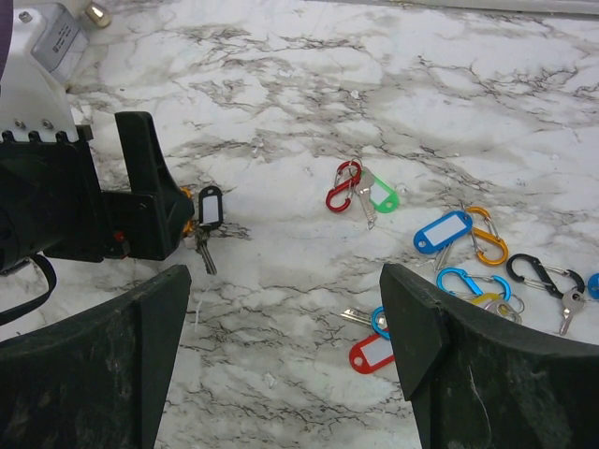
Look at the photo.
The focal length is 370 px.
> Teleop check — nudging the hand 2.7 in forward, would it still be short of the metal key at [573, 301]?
no
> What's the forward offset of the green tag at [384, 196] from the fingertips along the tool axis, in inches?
around 5.5 in
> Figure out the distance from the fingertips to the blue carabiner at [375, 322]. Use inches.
around 5.8 in
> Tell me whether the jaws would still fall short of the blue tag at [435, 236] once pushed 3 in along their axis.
yes
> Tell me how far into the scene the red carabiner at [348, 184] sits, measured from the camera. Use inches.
around 12.7 in
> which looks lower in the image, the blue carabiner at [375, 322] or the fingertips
the blue carabiner at [375, 322]
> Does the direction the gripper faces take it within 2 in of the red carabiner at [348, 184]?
no
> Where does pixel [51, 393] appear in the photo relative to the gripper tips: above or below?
below
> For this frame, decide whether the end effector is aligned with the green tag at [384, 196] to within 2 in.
no
